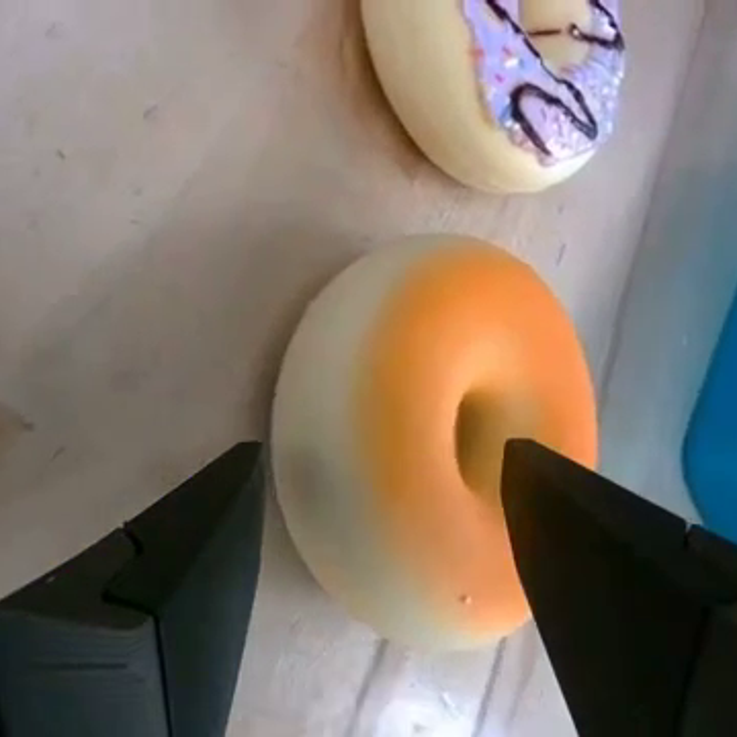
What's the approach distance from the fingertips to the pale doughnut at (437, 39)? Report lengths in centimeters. 5.4 cm
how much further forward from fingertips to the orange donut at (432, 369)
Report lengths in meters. 0.015 m
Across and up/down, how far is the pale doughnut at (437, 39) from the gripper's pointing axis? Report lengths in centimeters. 1.0 cm right, then 7.0 cm up
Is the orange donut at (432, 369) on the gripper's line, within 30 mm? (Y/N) Y
